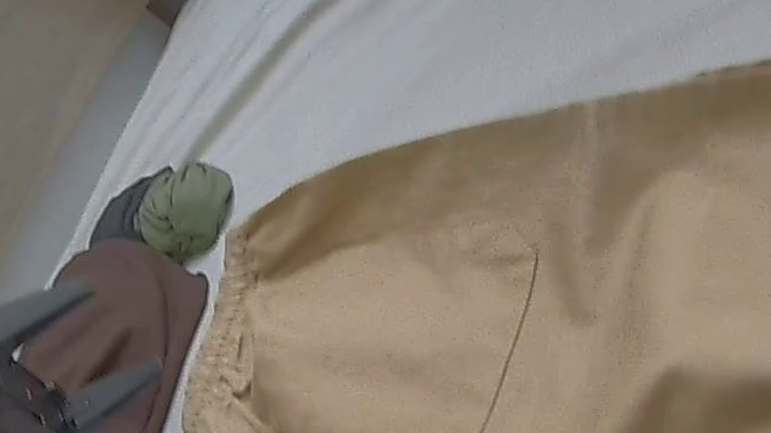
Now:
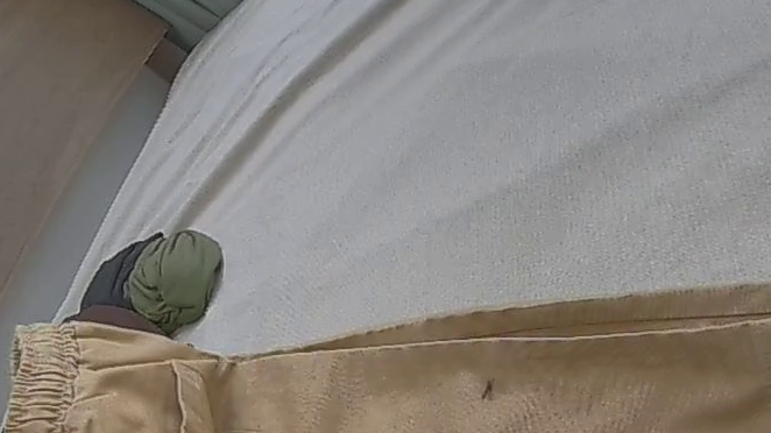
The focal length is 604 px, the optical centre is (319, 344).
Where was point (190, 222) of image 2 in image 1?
[199, 155]
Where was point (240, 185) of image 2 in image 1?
[249, 117]
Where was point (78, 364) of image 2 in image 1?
moved
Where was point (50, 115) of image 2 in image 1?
[51, 59]
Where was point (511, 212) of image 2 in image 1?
hidden
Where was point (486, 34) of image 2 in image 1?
out of view
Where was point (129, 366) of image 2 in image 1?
moved
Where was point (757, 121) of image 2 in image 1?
[766, 34]
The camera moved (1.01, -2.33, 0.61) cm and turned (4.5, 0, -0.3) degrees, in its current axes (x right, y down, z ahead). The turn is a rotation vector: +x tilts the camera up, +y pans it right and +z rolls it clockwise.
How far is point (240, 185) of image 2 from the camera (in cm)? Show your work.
In image 1: (249, 117)
Lens distortion: too large to triangulate
Depth by eye: about 63.5 cm
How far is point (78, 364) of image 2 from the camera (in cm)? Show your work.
In image 1: it moved, so can't triangulate
Depth by eye: about 27.8 cm
